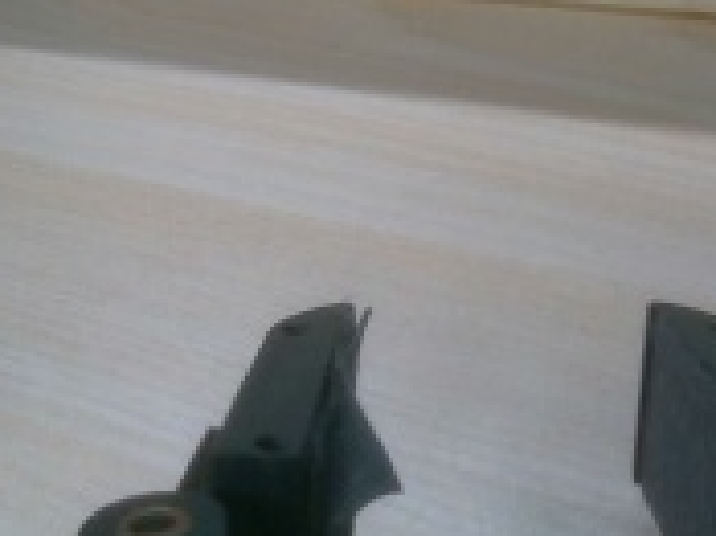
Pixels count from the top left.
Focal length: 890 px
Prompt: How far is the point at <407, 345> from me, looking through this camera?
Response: 5.9 inches

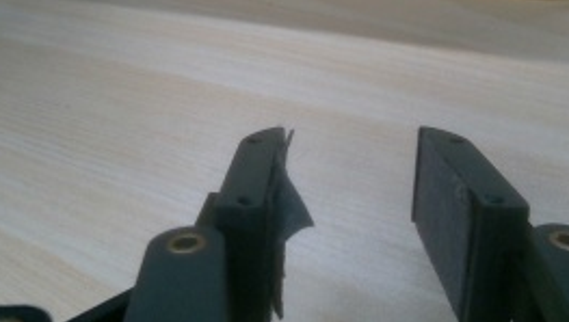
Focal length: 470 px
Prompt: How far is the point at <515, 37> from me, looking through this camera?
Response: 6.1 inches

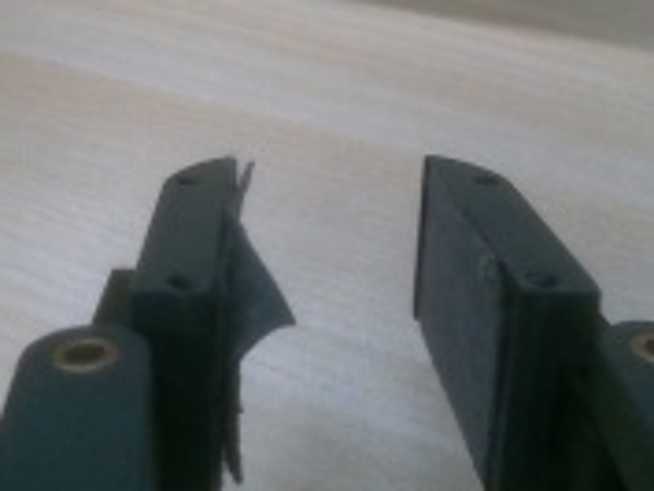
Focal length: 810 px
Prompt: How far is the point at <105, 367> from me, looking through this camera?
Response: 2.6 inches

